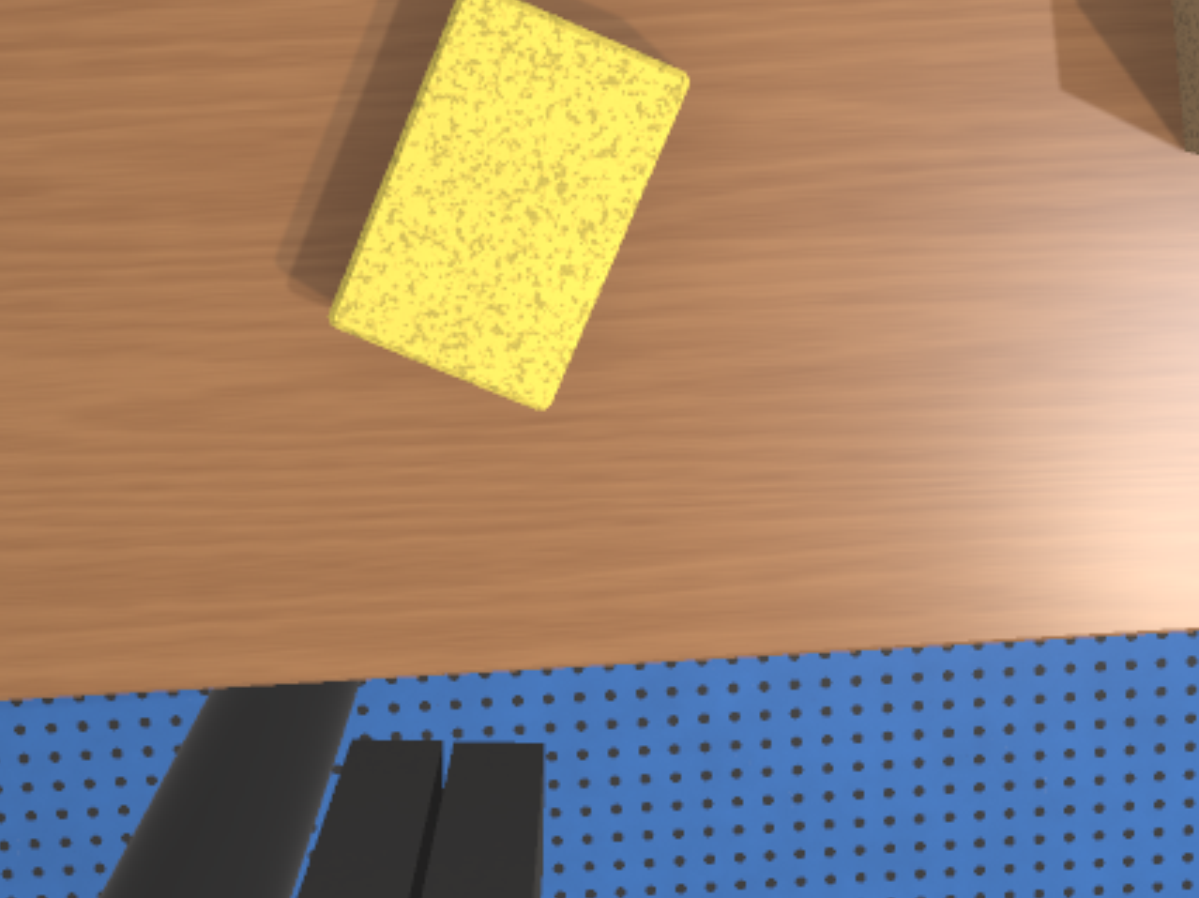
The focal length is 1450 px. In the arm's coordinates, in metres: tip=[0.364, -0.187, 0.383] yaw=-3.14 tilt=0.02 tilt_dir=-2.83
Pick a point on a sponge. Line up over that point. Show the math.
Sponge: pixel (508, 195)
Where the gripper would land: (536, 240)
Error right in the image ≈ -0.008 m
Error up in the image ≈ 0.012 m
Image right, in the arm's axes = (cos(yaw), sin(yaw)) = (cos(-3.14), sin(-3.14)) = (-1.000, -0.002)
Image up, in the arm's axes = (-sin(yaw), cos(yaw)) = (0.002, -1.000)
Move = error right * image right + error up * image up = -0.008 * (-1.000, -0.002) + 0.012 * (0.002, -1.000) = (0.008, -0.012) m
New position = tip + move = (0.364, -0.187) + (0.008, -0.012) = (0.372, -0.199) m
Distance to move = sqrt(0.008^2 + (-0.012)^2) = 0.014 m
Lined up already (within 0.02 m)? 0.014 < 0.02, so yes
